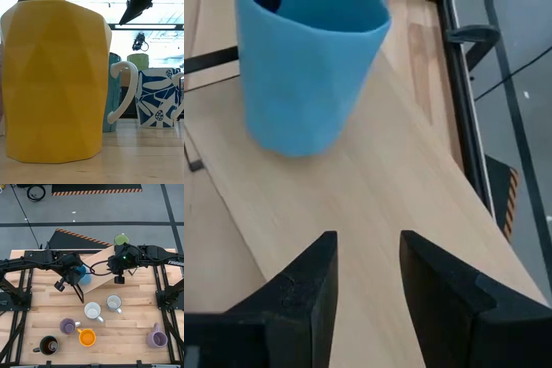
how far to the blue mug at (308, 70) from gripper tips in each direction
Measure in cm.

left 2.9; up 5.1; forward 10.0

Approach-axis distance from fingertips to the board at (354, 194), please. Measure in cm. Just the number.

15.5

